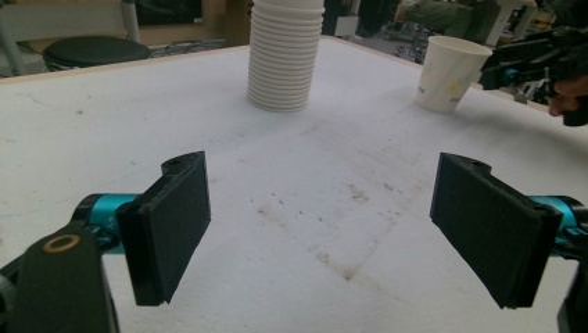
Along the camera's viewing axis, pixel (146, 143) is 0.249 meters out.
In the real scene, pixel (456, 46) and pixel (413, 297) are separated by 0.341 meters, point to point.
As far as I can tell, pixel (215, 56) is 0.455 meters from the camera.
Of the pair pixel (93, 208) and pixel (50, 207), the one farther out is pixel (50, 207).
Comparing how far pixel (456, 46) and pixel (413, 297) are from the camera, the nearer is pixel (413, 297).
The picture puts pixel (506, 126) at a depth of 0.390 meters.
